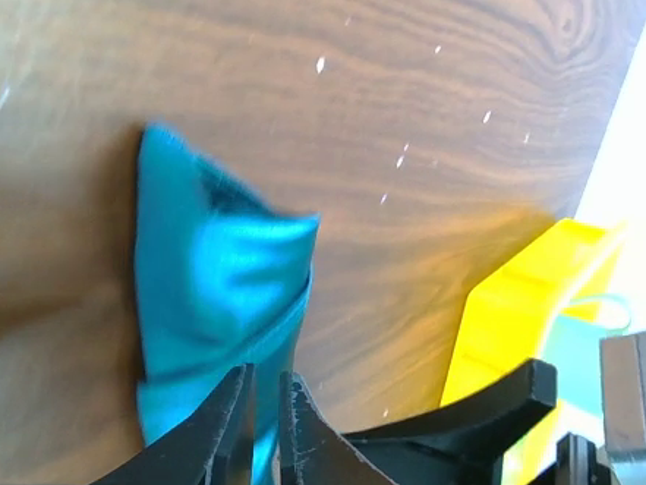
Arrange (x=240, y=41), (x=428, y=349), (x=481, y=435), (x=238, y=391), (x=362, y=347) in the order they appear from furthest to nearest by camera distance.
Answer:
(x=428, y=349)
(x=362, y=347)
(x=481, y=435)
(x=240, y=41)
(x=238, y=391)

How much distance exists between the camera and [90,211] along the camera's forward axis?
0.147 meters

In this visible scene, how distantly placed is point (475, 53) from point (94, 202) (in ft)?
0.733

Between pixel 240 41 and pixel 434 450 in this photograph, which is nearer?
pixel 240 41

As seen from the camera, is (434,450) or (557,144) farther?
(557,144)

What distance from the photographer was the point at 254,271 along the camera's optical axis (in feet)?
0.602

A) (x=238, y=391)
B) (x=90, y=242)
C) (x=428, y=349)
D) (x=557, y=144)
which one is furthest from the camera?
(x=557, y=144)

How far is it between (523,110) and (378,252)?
17.2 centimetres

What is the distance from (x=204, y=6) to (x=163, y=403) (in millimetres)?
120

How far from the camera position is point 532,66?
373 millimetres

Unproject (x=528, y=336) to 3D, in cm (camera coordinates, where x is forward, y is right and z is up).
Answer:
(38.7, 13.8, -6.4)

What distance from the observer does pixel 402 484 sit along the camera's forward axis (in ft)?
0.247

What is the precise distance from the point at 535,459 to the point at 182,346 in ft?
1.978

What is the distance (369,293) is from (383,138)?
3.22 inches

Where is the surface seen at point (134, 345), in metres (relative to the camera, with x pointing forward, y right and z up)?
(0.174, -0.059, -0.032)

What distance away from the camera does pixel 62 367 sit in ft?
0.506

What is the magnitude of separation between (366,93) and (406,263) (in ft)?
0.375

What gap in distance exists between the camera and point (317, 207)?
23.0 centimetres

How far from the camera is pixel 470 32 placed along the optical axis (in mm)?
289

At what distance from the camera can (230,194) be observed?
178 millimetres

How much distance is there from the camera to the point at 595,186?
2.215 feet

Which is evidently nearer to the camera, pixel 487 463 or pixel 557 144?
pixel 487 463

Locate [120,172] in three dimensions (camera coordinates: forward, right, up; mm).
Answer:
(151, -54, 19)
